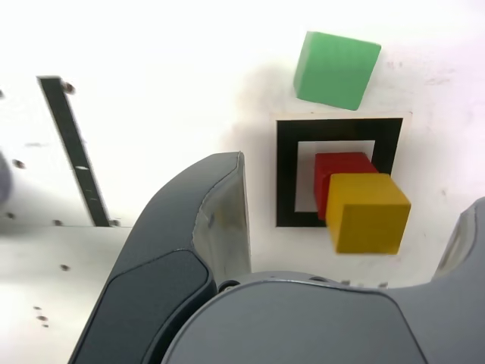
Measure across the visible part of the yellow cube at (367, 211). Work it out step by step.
Physical size ≈ 5.4 cm
Endpoints: (367, 252), (368, 173)
Size in the image = √((368 − 367)² + (252 − 173)²) = 79 px
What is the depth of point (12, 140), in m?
0.266
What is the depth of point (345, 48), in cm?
17.2
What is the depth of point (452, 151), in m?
0.237
